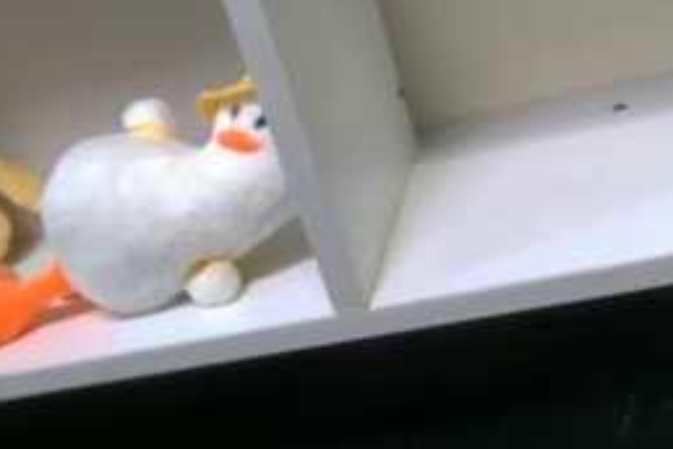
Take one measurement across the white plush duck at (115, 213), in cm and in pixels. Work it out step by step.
Physical size ≈ 7.5 cm
Opposite edges: (100, 135), (136, 312)
Size in the image = sqrt((136 - 100)^2 + (312 - 135)^2) = 181 px
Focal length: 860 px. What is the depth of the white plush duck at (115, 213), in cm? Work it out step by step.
Distance = focal length * physical size / size in the image = 860 * 7.5 / 181 = 35.6 cm
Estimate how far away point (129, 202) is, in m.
0.342
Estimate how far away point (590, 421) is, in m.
0.371
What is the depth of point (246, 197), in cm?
34.0
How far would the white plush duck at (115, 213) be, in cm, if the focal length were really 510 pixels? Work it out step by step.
Distance = focal length * physical size / size in the image = 510 * 7.5 / 181 = 21.1 cm
